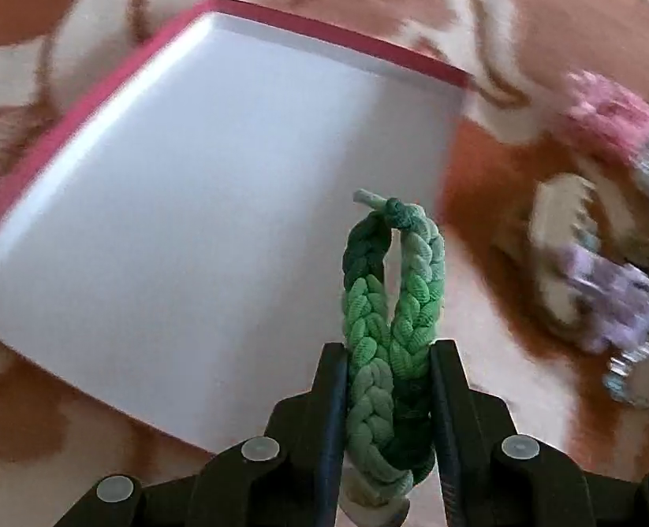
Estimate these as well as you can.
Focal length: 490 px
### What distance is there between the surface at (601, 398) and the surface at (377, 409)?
0.180 metres

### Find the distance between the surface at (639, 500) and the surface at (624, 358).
Roughly 0.209 metres.

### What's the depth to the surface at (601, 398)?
Somewhere near 0.224 metres.

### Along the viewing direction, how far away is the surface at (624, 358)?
Around 0.237 metres.

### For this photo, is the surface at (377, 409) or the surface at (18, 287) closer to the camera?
The surface at (377, 409) is the nearer one.

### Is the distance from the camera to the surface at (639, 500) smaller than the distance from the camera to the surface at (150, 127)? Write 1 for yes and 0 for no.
1

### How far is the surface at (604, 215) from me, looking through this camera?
Roughly 0.303 metres from the viewpoint.

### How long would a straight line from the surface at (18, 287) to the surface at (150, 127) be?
Around 0.126 metres.

